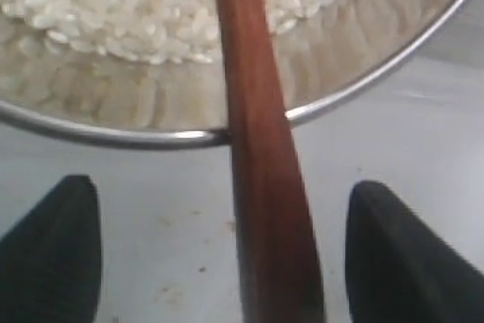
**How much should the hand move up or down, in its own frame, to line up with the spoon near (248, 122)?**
up 2.9 cm

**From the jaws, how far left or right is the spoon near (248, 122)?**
right 0.4 cm

